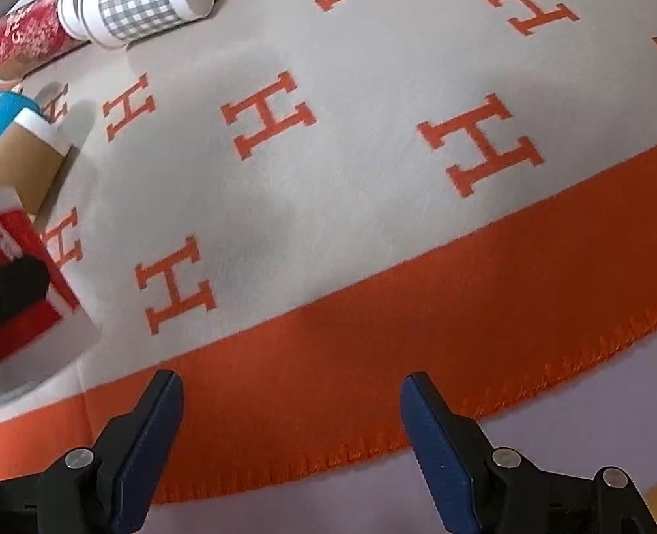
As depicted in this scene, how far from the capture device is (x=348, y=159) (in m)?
0.187

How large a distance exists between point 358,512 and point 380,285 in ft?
0.333

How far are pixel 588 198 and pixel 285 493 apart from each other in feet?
0.629

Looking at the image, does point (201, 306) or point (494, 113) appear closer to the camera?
point (494, 113)

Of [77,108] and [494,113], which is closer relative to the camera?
[494,113]

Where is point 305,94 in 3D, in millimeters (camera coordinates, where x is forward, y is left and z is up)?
(202, 11, 93)

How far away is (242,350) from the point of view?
7.20 inches

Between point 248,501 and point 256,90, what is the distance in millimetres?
219

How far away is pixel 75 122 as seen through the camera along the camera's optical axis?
0.857 ft

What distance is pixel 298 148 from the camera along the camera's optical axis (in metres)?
0.196

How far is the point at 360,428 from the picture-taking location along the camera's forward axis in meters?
0.161

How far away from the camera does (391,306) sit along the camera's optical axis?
0.168 m

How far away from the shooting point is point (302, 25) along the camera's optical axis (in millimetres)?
213

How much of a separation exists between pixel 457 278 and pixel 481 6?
6.27 inches

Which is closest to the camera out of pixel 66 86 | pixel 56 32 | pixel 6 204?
pixel 6 204

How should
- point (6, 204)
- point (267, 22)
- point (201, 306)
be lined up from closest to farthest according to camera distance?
point (6, 204) < point (201, 306) < point (267, 22)

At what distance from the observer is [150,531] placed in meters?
0.177

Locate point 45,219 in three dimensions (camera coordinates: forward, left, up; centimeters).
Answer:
(24.9, 21.4, 3.9)

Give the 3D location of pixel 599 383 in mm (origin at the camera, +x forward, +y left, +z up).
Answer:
(135, -116, -47)

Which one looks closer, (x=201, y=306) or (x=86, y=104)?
(x=201, y=306)

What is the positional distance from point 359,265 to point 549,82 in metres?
0.137

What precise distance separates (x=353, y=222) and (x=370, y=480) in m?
0.114

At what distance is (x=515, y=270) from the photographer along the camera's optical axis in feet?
0.510
